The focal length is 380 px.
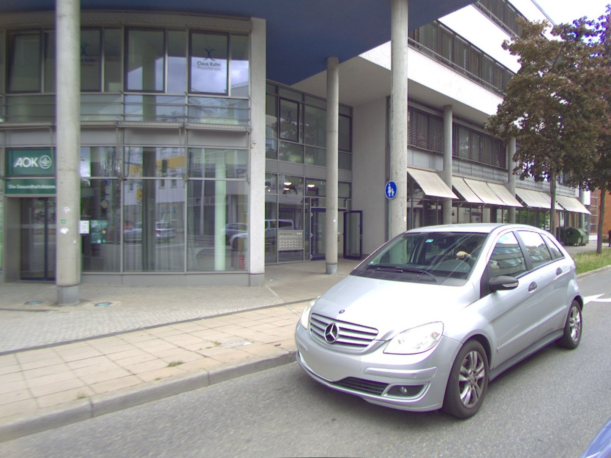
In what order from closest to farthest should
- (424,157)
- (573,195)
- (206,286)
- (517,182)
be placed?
(206,286) < (424,157) < (517,182) < (573,195)

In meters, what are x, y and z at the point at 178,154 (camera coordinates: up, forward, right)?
(2.01, 10.67, -3.50)

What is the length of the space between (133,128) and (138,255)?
3.31 metres

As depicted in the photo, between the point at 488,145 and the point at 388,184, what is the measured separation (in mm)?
17715

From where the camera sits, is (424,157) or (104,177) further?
(424,157)

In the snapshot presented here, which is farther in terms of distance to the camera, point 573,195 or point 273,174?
point 573,195

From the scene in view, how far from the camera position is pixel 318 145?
1653 centimetres

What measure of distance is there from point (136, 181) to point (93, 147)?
4.45 ft

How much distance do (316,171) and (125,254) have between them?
8673mm

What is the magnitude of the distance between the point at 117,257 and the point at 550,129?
15.4 m

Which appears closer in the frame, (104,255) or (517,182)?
(104,255)

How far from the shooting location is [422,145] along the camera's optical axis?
1679 cm

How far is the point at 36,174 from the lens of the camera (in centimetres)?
1034

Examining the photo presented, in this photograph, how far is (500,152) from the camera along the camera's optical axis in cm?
2188

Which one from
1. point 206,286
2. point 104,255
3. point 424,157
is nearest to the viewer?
point 206,286

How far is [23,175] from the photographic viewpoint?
10.4 meters

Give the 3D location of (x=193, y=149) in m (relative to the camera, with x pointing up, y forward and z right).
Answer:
(2.08, 10.48, -3.06)

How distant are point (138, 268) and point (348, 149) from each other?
10.7 meters

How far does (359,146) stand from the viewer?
17.6 m

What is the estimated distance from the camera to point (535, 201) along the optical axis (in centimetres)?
2276

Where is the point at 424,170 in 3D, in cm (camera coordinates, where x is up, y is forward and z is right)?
(250, 1658, 531)

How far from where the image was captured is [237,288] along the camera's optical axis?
9789 mm

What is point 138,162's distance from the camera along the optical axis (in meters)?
10.8
